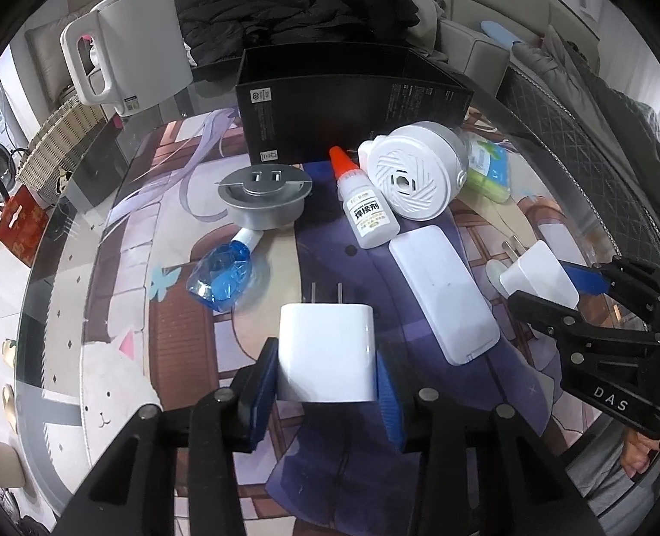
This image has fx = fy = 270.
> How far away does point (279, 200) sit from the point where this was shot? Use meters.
around 0.137 m
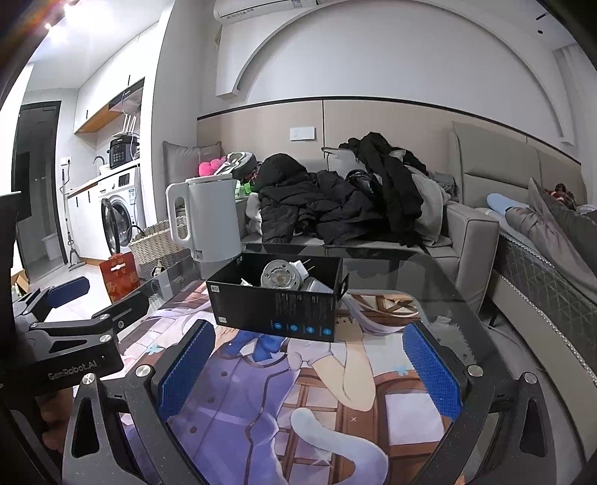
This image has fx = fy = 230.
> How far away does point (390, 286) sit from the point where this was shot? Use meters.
around 0.414 m
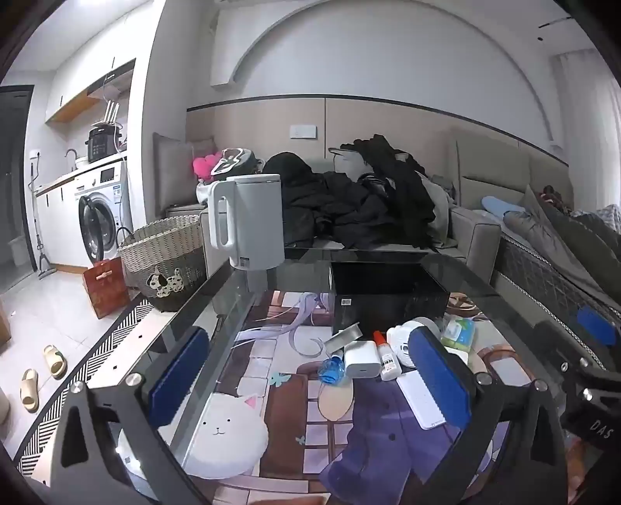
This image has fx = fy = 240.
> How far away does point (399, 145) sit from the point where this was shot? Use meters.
around 1.392 m
